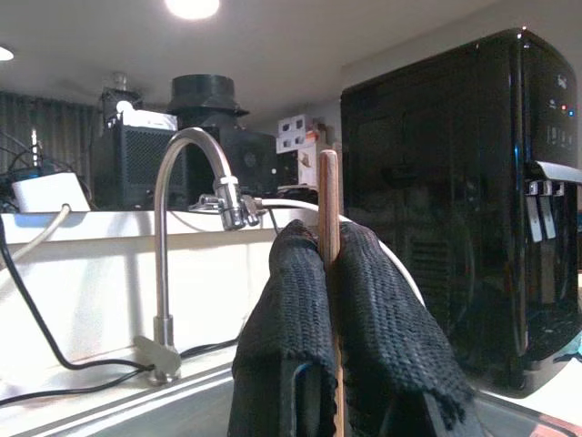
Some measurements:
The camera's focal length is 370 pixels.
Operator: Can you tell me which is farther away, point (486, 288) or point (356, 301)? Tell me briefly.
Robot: My answer is point (486, 288).
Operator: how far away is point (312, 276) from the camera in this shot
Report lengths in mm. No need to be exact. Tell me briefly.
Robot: 70 mm, roughly.
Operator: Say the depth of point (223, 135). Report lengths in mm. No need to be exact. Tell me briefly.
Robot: That's 675 mm.
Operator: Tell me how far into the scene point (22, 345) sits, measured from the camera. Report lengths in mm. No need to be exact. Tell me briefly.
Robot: That's 449 mm.
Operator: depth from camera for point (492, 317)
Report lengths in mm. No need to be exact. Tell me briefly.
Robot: Around 473 mm.
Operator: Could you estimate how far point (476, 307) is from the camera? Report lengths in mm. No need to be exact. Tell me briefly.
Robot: Its depth is about 486 mm.
